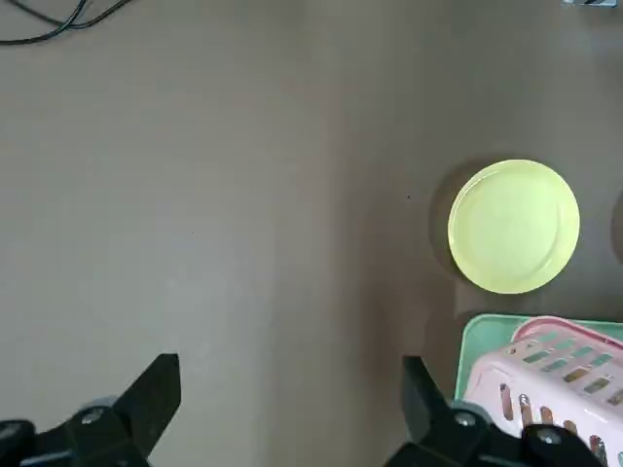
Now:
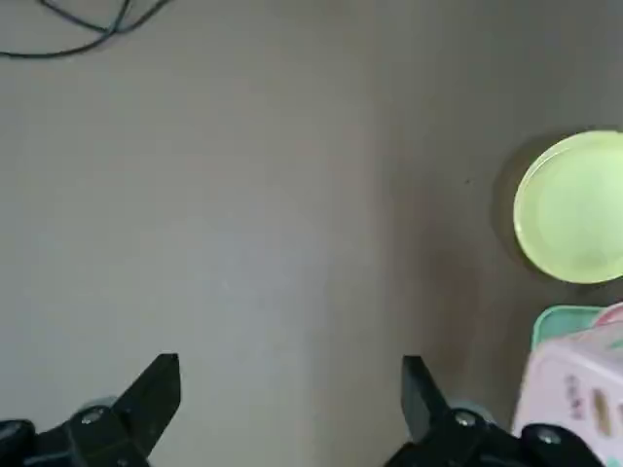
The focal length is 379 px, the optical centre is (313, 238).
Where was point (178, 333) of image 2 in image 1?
[122, 333]
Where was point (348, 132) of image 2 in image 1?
[301, 144]
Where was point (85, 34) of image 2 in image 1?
[40, 26]
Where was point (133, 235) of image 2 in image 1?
[80, 232]
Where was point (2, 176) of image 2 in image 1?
out of view
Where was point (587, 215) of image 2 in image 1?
[510, 233]
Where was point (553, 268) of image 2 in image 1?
[480, 279]
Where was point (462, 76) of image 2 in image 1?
[407, 100]
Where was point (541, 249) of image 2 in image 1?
[471, 262]
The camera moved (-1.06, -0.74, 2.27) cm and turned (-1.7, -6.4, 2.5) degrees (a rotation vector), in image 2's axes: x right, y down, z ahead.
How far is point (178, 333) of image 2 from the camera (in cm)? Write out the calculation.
In image 1: (122, 333)
Lens distortion: small
Without the rotation = (122, 333) rotated by (1.7, 6.4, -2.5) degrees = (177, 324)
Shift in y = 324 - 333 = -9 px, too small to triangulate
Depth by eye ~ 53.6 cm
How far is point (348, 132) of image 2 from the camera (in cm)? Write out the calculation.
In image 1: (301, 144)
Lens distortion: small
Without the rotation = (301, 144) rotated by (1.7, 6.4, -2.5) degrees = (339, 131)
Shift in x = 339 - 348 = -9 px, too small to triangulate
Depth by eye ~ 48.2 cm
